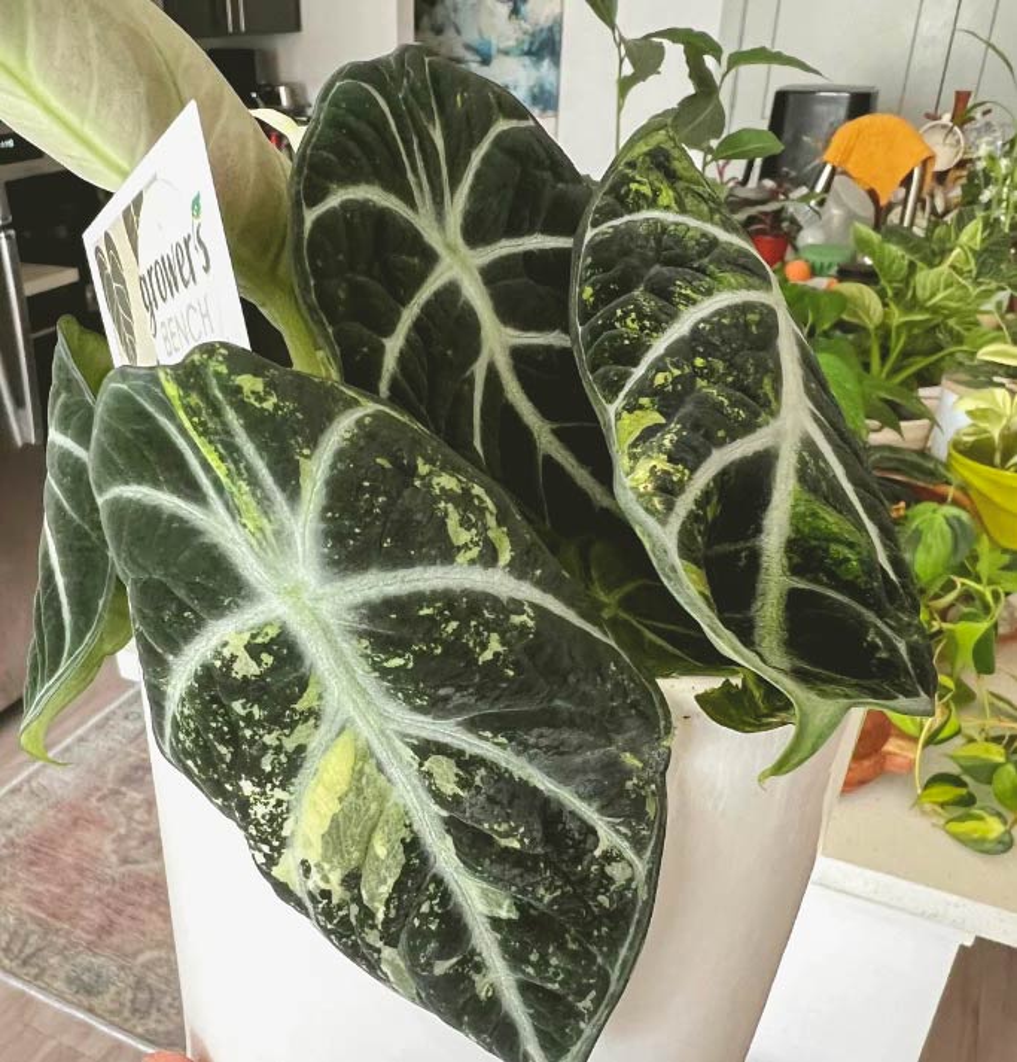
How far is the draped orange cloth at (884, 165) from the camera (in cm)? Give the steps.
Endpoints: (843, 124), (909, 175)
Real size ≈ 12.2 cm
Apparent size = √((909 - 843)² + (175 - 124)²) = 83 px
Focal length ≈ 1020 px
Distance from the camera = focal length · real size / apparent size = 1020 · 12.2 / 83 = 149.9 cm
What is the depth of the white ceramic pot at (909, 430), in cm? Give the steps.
Endpoints: (869, 441), (942, 386)
Real size ≈ 7.7 cm
Apparent size = √((942 - 869)² + (441 - 386)²) = 91 px
Distance from the camera = focal length · real size / apparent size = 1020 · 7.7 / 91 = 86.3 cm
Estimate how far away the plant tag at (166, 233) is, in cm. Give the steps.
Endpoints: (192, 100), (247, 349)
Real size ≈ 6.9 cm
Apparent size = √((247 - 192)² + (349 - 100)²) = 255 px
Distance from the camera = focal length · real size / apparent size = 1020 · 6.9 / 255 = 27.6 cm
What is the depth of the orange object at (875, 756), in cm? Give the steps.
Endpoints: (876, 711), (849, 793)
Real size ≈ 5.8 cm
Apparent size = √((876 - 849)² + (793 - 711)²) = 86 px
Distance from the camera = focal length · real size / apparent size = 1020 · 5.8 / 86 = 68.8 cm
